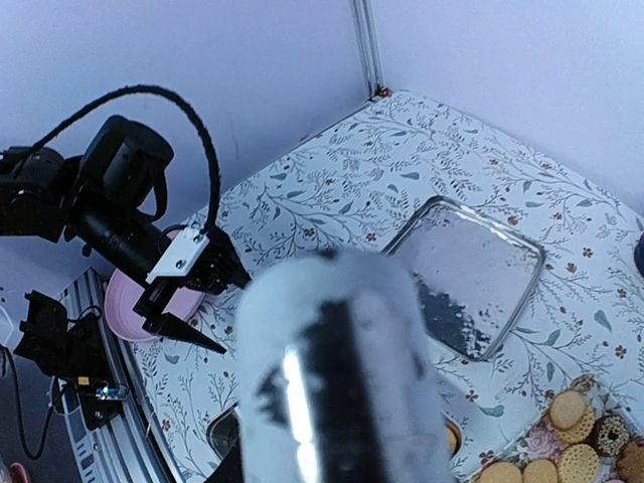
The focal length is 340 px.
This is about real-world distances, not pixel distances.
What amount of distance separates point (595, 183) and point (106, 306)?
80.7 centimetres

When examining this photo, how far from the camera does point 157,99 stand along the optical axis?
49.0 cm

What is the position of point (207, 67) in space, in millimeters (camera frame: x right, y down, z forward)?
(-197, -292, 513)

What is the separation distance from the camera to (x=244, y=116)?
0.611 metres

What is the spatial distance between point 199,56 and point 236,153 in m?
0.209

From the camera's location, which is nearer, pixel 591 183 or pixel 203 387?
pixel 203 387

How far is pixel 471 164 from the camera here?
0.509 meters

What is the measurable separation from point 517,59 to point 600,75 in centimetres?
14.1

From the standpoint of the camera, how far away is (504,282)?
1.216 ft

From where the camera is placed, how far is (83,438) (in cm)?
34.3

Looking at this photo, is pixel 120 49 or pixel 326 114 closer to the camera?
pixel 120 49

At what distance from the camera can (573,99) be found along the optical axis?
39.3cm

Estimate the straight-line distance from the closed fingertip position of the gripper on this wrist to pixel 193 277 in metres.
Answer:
0.183

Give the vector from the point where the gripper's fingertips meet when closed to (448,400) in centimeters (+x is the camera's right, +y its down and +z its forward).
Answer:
(12.7, 11.3, 21.5)

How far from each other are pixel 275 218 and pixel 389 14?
0.470 meters

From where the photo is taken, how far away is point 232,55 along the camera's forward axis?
1.728ft

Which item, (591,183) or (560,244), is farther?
(591,183)

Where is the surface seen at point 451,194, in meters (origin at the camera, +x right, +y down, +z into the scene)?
(0.189, -0.066, 0.480)

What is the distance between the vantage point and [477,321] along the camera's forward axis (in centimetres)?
35.1

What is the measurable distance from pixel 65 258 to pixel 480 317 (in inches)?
27.04

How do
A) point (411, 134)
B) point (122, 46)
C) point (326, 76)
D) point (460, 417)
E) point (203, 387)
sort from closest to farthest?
point (460, 417)
point (203, 387)
point (122, 46)
point (411, 134)
point (326, 76)

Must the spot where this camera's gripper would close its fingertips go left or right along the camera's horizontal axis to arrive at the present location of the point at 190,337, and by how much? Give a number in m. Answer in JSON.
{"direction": "left", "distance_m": 0.124}

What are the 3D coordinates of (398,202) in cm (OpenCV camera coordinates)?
(11.1, -5.3, 49.1)

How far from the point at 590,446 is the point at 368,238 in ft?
1.223

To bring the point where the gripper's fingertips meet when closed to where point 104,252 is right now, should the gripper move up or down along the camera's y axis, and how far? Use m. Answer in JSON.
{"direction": "up", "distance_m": 0.040}

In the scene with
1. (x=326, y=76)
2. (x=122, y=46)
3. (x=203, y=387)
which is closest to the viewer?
(x=203, y=387)

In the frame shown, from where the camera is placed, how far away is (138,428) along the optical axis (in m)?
0.350
